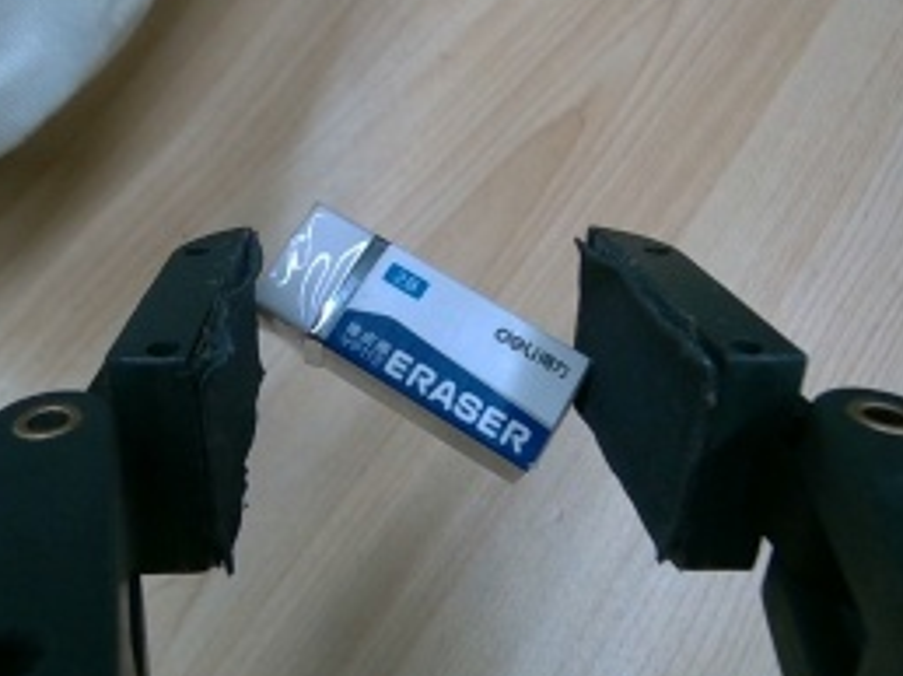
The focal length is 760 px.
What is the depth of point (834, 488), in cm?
6.5
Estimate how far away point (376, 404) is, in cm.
16.3
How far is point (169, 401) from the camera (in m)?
0.075
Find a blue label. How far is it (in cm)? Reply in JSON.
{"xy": [369, 338], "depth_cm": 8.8}
